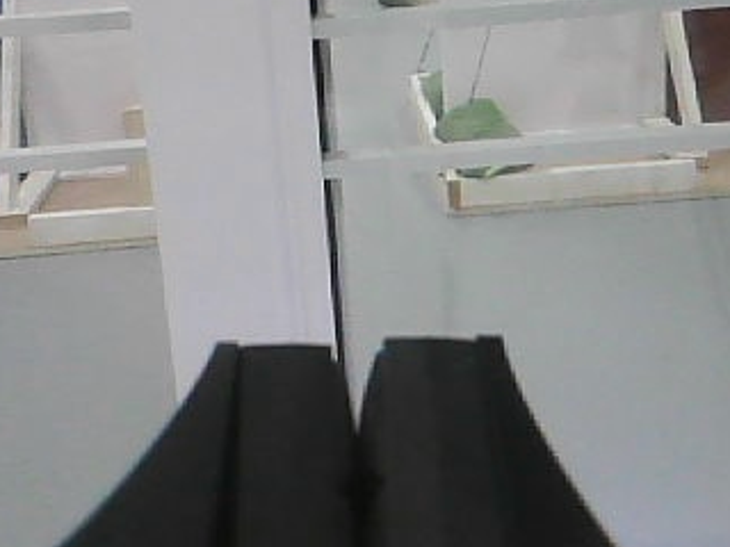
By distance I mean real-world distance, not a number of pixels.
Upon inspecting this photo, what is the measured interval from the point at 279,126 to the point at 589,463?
0.857 feet

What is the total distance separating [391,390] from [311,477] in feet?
0.037

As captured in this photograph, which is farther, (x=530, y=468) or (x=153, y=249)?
(x=153, y=249)

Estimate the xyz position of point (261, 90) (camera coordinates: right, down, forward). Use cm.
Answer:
(-4.5, -7.9, 48.6)

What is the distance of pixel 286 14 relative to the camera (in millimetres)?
474

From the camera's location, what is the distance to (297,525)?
8.8 centimetres

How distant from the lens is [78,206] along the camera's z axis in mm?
567

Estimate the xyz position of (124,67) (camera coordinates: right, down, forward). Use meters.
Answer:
(-0.108, -0.092, 0.502)

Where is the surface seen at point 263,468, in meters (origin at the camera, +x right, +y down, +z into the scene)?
(-0.008, 0.016, 0.095)

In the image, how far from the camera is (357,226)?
0.522m

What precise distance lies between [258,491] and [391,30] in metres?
0.419

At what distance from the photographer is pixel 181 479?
92mm

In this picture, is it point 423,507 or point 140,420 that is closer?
point 423,507

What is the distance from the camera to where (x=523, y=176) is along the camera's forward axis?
0.531 metres

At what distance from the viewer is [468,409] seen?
0.099 metres

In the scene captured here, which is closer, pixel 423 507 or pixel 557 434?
pixel 423 507

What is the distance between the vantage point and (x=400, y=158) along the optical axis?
511 mm

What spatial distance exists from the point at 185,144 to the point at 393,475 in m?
0.417

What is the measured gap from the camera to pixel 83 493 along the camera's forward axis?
0.609 meters

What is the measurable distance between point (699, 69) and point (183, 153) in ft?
0.772

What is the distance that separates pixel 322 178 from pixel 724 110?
18.7cm
